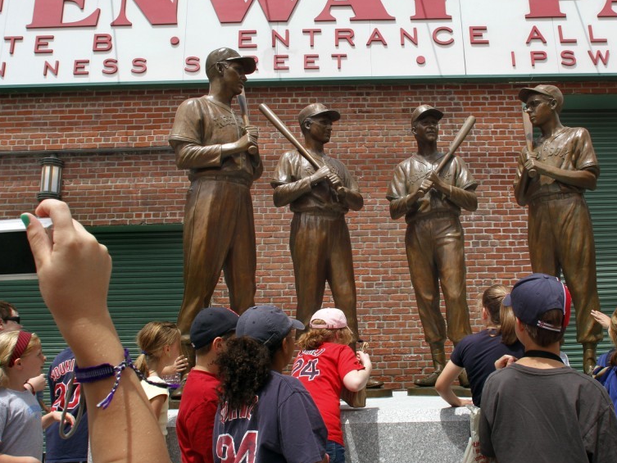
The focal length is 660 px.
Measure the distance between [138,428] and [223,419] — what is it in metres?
1.61

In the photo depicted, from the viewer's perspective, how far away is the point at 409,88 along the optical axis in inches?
358

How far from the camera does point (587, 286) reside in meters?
5.46

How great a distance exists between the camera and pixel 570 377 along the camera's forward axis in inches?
93.3

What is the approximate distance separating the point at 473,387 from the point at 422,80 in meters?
6.36

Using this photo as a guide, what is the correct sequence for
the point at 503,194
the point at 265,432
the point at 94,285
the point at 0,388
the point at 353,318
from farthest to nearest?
the point at 503,194 > the point at 353,318 > the point at 0,388 > the point at 265,432 > the point at 94,285

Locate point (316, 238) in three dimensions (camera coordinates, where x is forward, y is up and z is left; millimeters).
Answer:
(5281, -59, -66)

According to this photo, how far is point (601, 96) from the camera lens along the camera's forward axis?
29.5 feet

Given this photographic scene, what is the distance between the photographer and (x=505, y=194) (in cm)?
876

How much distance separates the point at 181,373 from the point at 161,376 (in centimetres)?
87

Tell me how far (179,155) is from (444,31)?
5.38 m

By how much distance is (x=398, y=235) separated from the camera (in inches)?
338

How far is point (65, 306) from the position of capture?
41.3 inches

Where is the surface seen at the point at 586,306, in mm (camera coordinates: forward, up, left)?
(5465, -628, -2313)

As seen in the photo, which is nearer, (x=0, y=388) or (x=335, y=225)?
(x=0, y=388)

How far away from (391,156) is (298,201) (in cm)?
374

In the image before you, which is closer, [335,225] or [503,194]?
[335,225]

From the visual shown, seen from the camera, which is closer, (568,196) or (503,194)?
(568,196)

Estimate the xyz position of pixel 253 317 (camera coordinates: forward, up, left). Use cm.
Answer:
(279, -37, 23)

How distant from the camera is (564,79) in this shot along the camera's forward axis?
8.94 metres

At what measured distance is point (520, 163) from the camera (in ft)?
18.7

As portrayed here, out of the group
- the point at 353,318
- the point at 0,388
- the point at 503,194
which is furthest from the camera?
the point at 503,194

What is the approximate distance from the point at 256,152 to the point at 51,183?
4.51 metres
